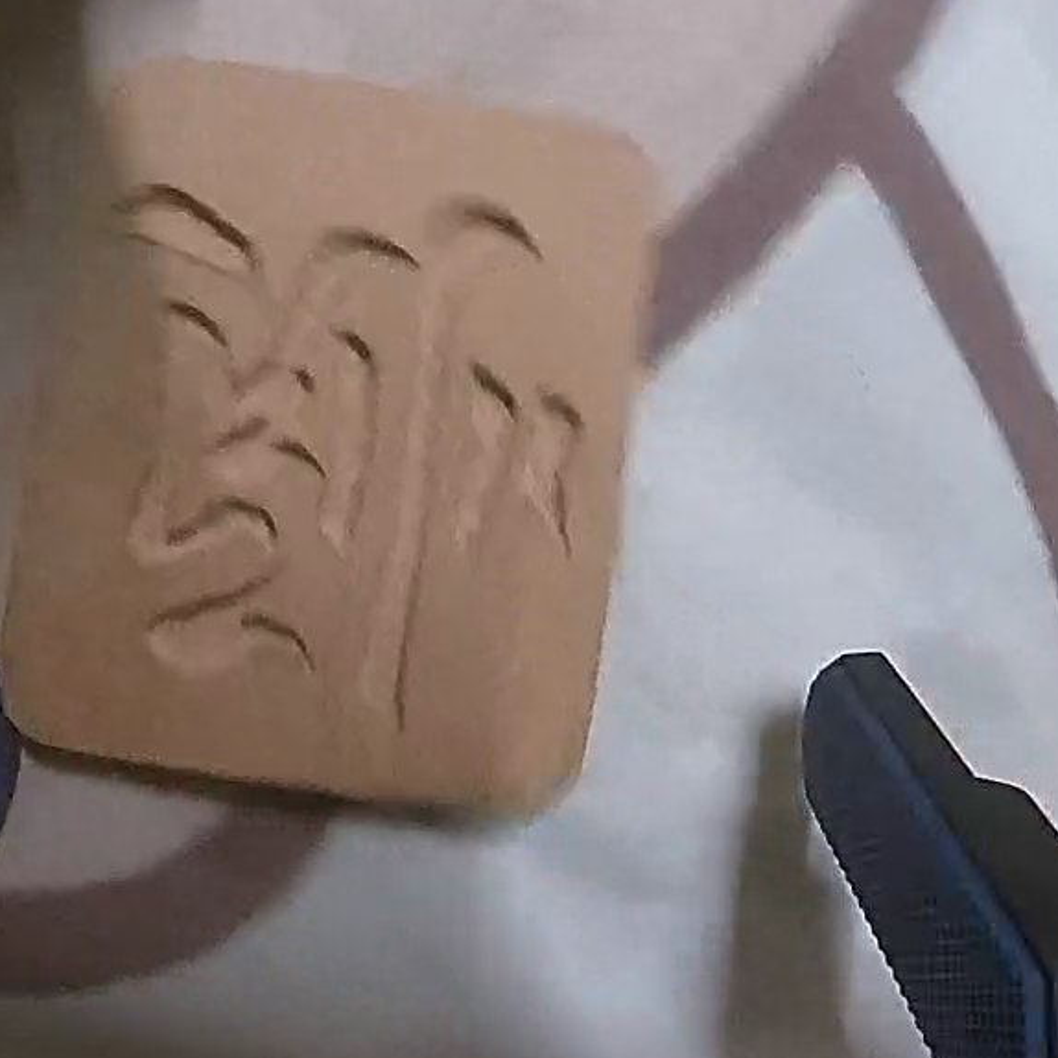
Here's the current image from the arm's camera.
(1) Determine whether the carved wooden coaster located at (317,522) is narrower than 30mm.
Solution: No.
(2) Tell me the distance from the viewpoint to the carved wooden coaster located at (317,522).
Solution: 11.3cm.
